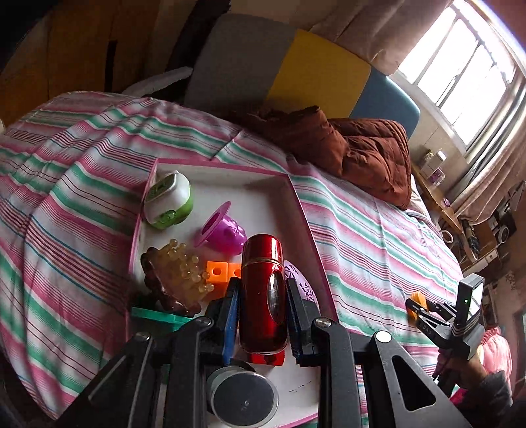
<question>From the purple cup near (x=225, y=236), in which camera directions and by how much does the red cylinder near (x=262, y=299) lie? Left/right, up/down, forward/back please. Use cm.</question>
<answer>3.4 centimetres right, 2.9 centimetres down and 8.8 centimetres back</answer>
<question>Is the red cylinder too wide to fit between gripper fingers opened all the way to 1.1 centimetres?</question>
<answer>yes</answer>
